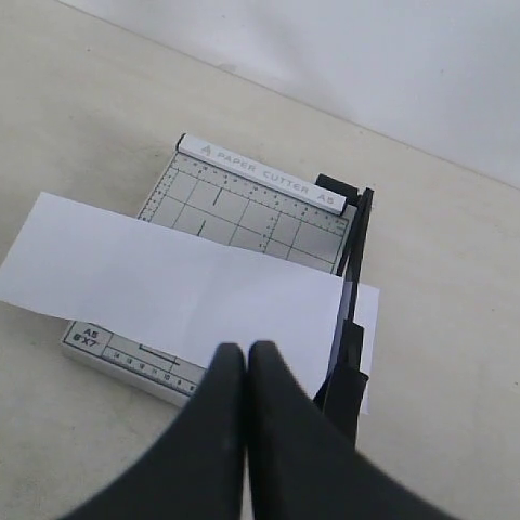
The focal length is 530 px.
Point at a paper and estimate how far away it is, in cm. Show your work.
Pixel: (180, 293)
Edge pixels: (152, 346), (183, 233)
Size in the image = sqrt((183 - 152)^2 + (346 - 233)^2) = 117 px
Physical size: about 10.0 cm
Distance from the camera = focal length * physical size / size in the image = 530 * 10.0 / 117 = 45.3 cm
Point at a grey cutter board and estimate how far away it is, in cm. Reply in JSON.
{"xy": [199, 199], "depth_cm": 48.0}
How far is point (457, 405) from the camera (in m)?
0.457
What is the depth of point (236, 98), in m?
0.601
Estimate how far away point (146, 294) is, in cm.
42.6
